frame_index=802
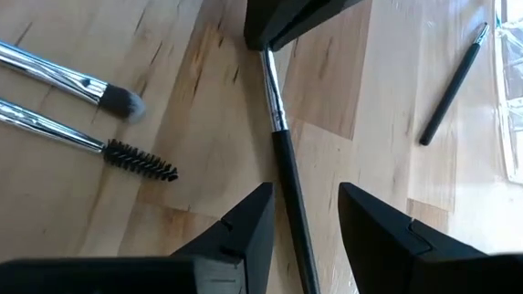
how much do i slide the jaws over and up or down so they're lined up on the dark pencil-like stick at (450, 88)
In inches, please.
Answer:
It needs 4.0 in to the right and 0.8 in up.
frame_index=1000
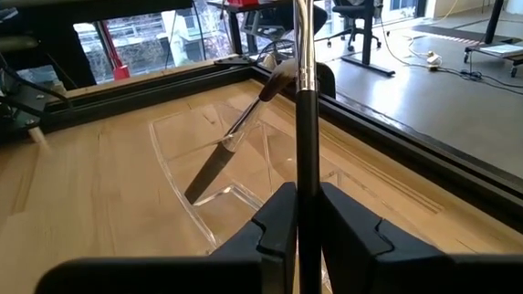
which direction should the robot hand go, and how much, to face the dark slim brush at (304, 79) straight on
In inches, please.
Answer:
0.1 in to the left and 1.6 in up, then it's aligned.
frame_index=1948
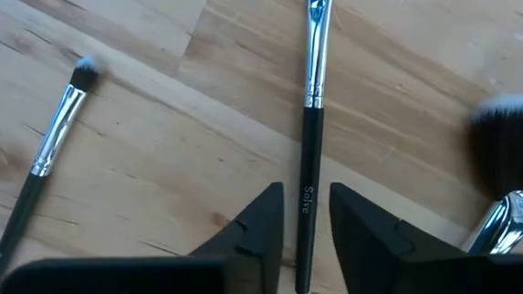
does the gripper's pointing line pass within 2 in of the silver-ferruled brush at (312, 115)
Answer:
yes
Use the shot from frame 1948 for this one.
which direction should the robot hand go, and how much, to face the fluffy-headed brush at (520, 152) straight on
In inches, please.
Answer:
The offset is 3.2 in to the right and 0.5 in up.
